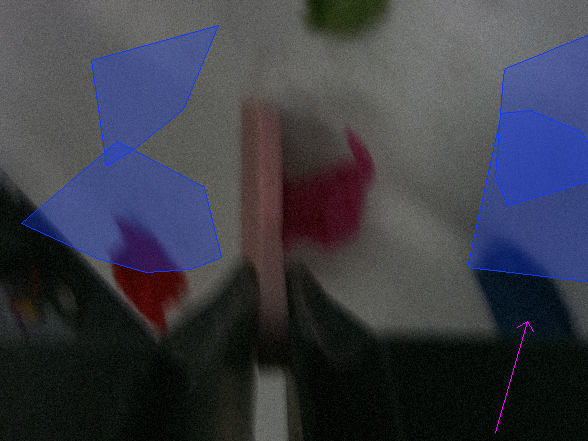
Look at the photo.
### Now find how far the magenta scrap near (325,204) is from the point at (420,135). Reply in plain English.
The point at (420,135) and the magenta scrap near (325,204) sit about 65 millimeters from each other.

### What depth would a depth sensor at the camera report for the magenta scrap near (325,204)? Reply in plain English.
From where the picture was taken, the magenta scrap near (325,204) is about 237 millimeters away.

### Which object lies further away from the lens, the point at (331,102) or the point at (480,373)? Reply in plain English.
Of the point at (331,102) and the point at (480,373), the camera is farther from the point at (331,102).

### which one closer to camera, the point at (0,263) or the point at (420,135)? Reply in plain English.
Measured from the camera, the closer of the point at (0,263) and the point at (420,135) is the point at (420,135).

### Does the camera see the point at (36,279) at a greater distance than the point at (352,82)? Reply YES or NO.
YES

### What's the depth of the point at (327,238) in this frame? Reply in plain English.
The scene depth at the point at (327,238) is 240 millimeters.

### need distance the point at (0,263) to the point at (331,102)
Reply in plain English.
The point at (331,102) lies at a distance from the point at (0,263) of about 367 millimeters.

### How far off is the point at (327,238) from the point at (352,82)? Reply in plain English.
Measured in 3D, the distance from the point at (352,82) to the point at (327,238) is 91 millimeters.

